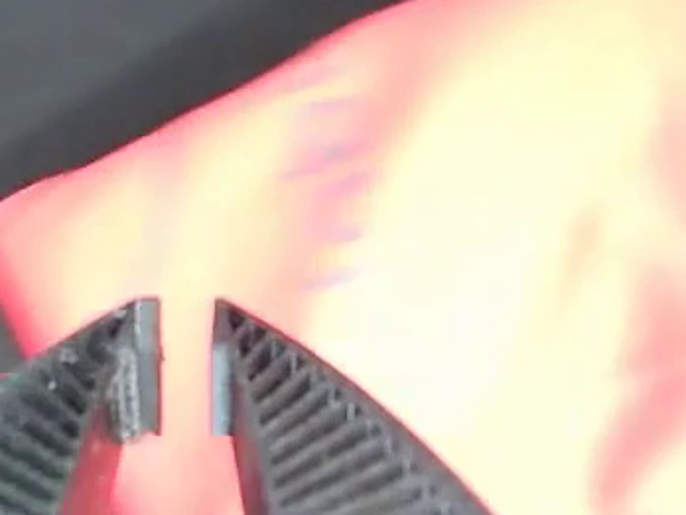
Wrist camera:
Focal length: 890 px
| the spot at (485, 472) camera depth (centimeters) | 20.9 |
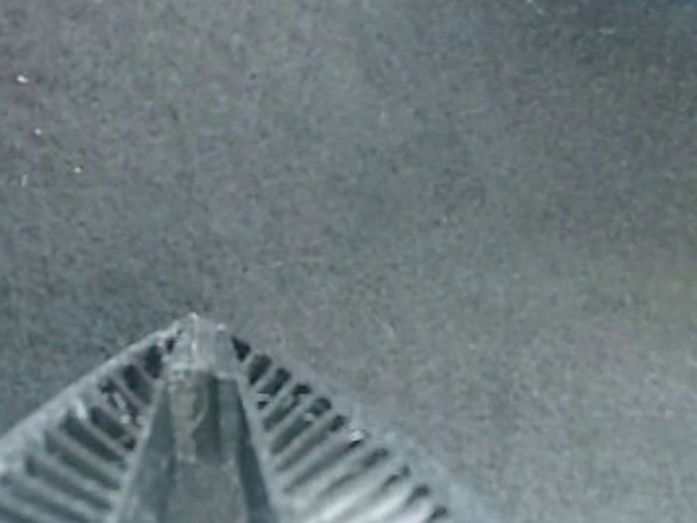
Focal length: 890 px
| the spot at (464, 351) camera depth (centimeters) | 15.1 |
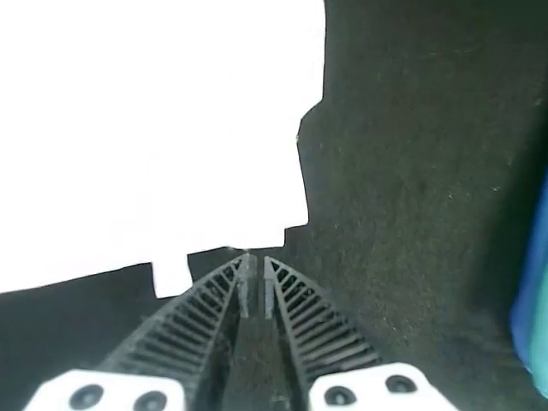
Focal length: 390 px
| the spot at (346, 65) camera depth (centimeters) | 16.5 |
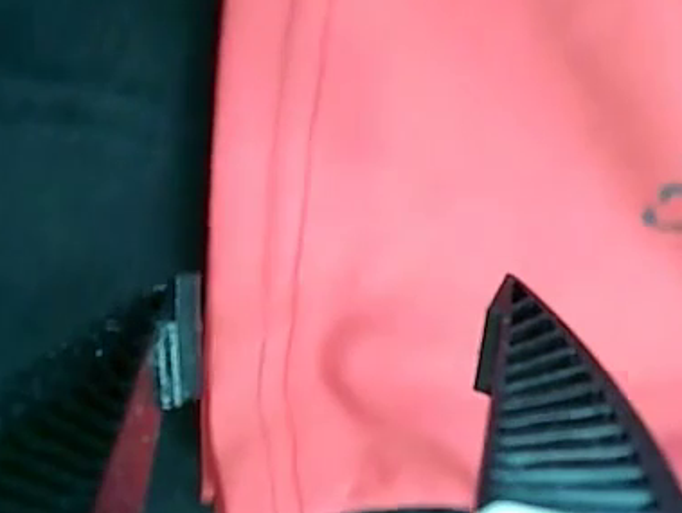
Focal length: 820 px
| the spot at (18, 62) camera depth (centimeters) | 14.1 |
